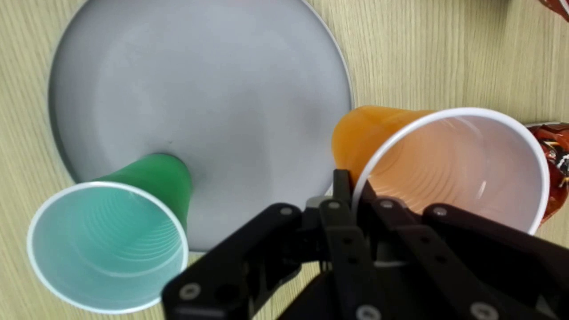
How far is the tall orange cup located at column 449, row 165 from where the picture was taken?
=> The depth is 197 mm.
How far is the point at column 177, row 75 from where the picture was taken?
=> The depth is 292 mm.
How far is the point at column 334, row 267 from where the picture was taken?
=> The depth is 88 mm.
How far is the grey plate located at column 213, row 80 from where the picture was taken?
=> The depth is 297 mm.
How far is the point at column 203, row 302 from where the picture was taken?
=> The depth is 83 mm.
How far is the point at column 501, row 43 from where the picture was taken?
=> The depth is 323 mm.
